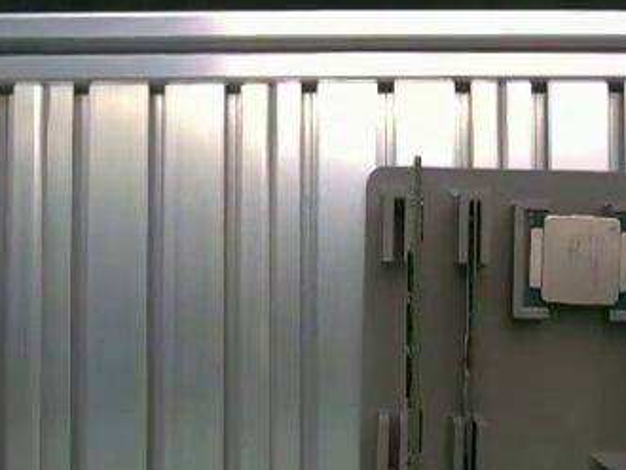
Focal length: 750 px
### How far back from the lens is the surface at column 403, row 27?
39.2 cm.

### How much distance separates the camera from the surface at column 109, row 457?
38.5 cm.

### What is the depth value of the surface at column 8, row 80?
40.8 cm.

